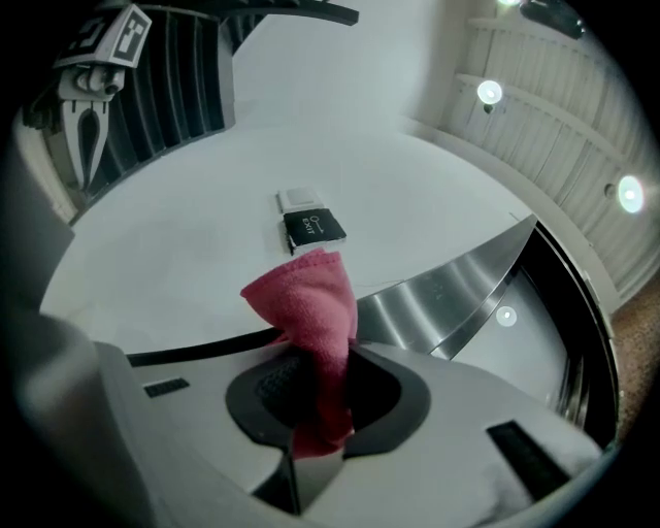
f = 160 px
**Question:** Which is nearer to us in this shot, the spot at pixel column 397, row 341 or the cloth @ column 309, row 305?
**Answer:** The cloth @ column 309, row 305.

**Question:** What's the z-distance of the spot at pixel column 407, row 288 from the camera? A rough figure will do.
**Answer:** ~0.16 meters.

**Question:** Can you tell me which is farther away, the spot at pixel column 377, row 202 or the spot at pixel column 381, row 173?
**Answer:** The spot at pixel column 381, row 173.

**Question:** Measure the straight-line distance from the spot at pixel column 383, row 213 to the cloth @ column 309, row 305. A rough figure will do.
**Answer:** ~0.29 meters.

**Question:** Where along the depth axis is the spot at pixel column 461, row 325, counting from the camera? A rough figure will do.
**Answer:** ~0.14 meters.

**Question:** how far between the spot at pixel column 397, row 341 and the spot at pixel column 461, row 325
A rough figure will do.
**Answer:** ~0.09 meters.

